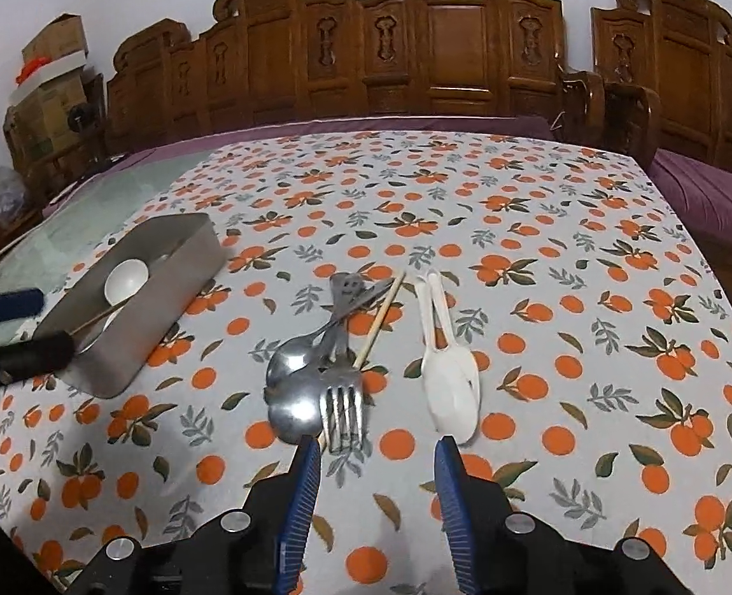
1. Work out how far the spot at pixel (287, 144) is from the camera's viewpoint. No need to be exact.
73cm.
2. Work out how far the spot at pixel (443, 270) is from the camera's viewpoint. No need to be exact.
34cm.
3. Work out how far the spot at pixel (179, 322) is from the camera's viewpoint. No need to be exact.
34cm.
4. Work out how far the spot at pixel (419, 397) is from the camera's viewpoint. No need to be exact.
24cm.
